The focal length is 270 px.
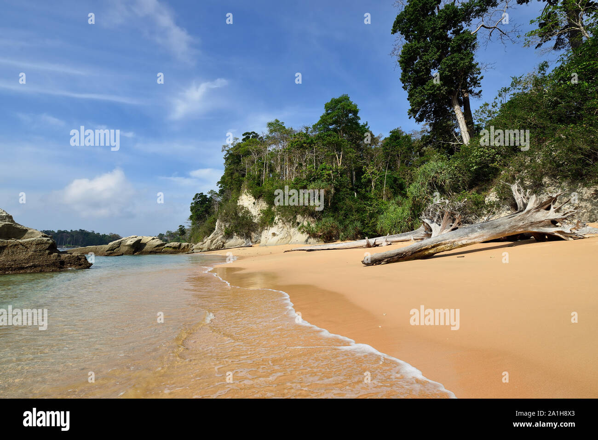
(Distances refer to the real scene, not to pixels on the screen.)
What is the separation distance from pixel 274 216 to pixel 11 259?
20690 millimetres

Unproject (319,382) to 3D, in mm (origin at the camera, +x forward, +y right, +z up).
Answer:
(2219, 167, -1354)

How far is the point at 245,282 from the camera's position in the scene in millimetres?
8102

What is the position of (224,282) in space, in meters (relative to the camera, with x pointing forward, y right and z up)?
(8.54, -2.38, -2.01)

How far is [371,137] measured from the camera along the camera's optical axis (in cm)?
3859

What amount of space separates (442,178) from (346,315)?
659 inches

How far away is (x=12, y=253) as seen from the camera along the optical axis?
13859 mm

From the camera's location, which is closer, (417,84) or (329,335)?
(329,335)

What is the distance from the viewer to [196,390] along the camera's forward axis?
7.19ft

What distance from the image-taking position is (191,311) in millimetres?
4969

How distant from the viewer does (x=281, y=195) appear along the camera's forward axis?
30.7 metres

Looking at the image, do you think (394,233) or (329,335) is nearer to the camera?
(329,335)

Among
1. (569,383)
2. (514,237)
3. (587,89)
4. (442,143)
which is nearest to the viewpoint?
(569,383)

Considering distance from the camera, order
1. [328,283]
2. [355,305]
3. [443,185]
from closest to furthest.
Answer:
[355,305]
[328,283]
[443,185]

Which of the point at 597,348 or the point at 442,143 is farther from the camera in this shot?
the point at 442,143

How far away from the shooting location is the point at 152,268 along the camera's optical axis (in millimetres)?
15297

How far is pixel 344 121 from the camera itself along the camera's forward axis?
36.0 meters

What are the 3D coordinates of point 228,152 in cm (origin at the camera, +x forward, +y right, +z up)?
(5034, -1336, 1270)

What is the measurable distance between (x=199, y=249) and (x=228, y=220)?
7.34m

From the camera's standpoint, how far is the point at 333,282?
21.6ft

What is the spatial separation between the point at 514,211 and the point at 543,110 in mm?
6175

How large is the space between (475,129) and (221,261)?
21091mm

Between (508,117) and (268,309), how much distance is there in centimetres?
1720
